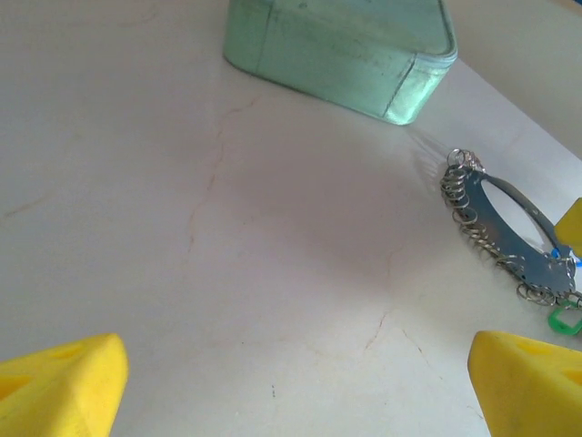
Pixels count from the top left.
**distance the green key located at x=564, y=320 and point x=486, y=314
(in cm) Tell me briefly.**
Best guess: 8.3 cm.

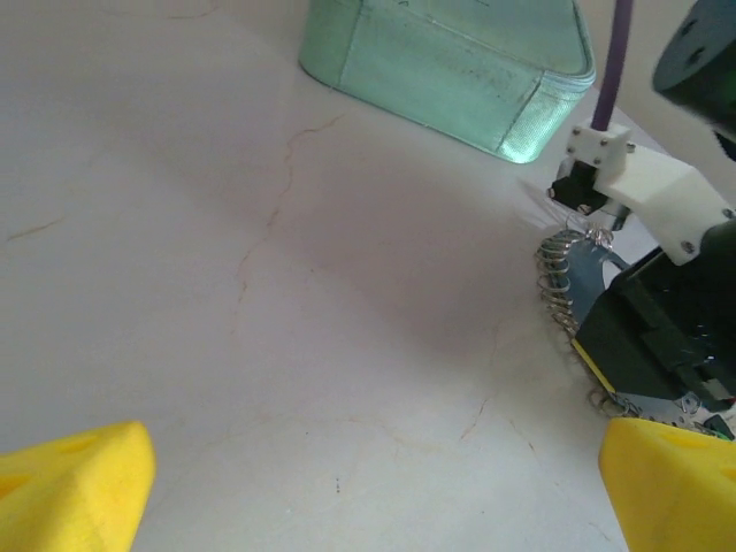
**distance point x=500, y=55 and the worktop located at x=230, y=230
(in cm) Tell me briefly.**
Best guess: 25.4 cm.

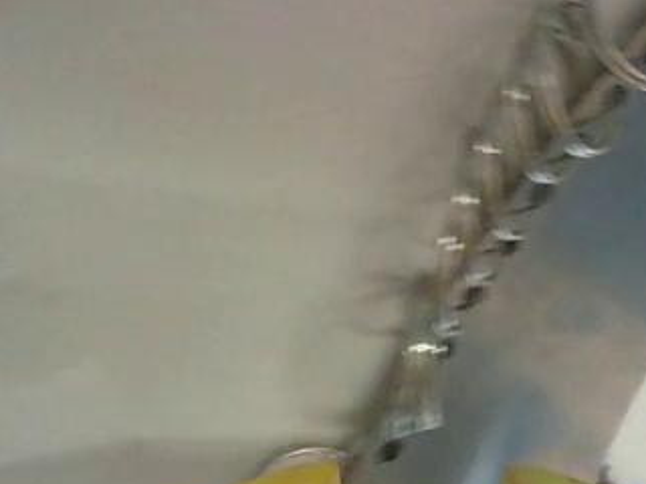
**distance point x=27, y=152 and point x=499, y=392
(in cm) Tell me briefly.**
Best guess: 8.5 cm.

